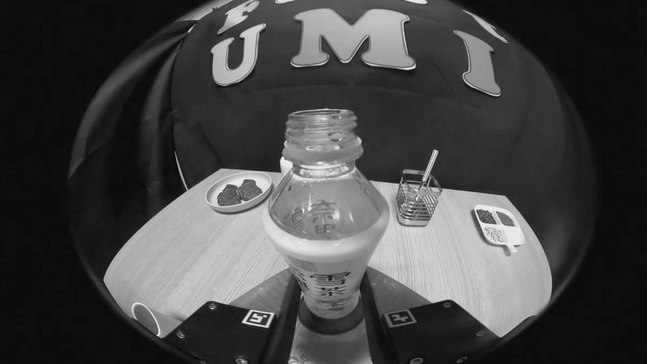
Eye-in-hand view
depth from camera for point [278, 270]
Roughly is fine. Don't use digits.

Twenty-four centimetres.

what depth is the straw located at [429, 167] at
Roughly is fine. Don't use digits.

Thirty-five centimetres.

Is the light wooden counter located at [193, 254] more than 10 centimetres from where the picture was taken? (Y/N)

Y.

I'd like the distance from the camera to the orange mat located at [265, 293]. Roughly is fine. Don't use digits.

Nine centimetres.

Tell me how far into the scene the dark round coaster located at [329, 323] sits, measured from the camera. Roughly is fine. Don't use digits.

Fourteen centimetres.

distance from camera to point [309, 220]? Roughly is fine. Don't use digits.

Seven centimetres.

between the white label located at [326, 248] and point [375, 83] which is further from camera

Point [375, 83].

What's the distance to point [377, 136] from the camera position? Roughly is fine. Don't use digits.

Forty-eight centimetres.

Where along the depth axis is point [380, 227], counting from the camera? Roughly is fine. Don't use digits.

Seven centimetres.

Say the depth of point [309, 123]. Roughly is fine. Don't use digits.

Seven centimetres.

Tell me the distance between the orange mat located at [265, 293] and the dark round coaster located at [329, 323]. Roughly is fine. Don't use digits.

Twelve centimetres.

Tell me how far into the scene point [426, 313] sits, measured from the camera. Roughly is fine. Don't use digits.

Five centimetres.

